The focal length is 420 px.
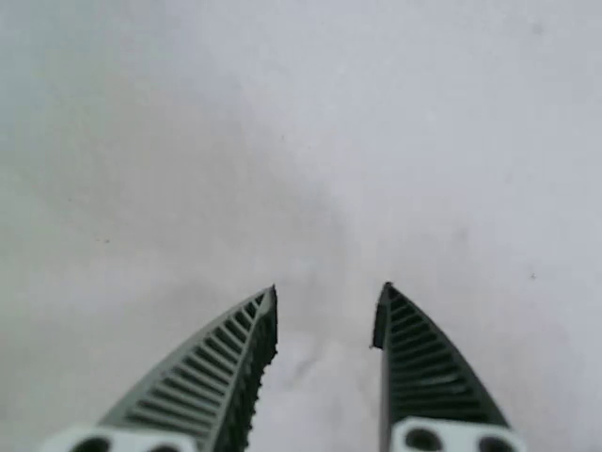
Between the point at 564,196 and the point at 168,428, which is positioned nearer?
the point at 168,428

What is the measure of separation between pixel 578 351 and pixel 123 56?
0.611 feet

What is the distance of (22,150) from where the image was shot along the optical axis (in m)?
0.135

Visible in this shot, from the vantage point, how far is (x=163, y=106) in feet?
0.454

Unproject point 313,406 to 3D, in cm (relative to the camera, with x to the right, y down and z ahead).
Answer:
(0.4, 6.1, 14.5)

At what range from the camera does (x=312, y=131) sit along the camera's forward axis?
5.62 inches

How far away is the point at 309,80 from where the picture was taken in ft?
0.467

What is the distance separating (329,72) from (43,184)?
0.326 ft

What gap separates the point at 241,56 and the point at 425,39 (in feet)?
0.207

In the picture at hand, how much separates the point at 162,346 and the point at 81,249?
0.133ft

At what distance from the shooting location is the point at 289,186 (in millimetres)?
142

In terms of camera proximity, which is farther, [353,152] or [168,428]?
[353,152]

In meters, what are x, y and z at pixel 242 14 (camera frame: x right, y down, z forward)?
(-0.019, -0.070, 0.140)

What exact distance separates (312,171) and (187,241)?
4.8cm

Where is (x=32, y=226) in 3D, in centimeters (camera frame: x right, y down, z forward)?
(-8.5, 0.0, 13.6)

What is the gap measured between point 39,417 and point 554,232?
0.606 feet

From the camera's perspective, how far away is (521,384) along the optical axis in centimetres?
15.1

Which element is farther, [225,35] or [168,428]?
[225,35]

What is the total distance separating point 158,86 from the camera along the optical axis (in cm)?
13.8

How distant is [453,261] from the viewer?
0.486 feet

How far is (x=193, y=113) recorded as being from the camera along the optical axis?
0.139 metres
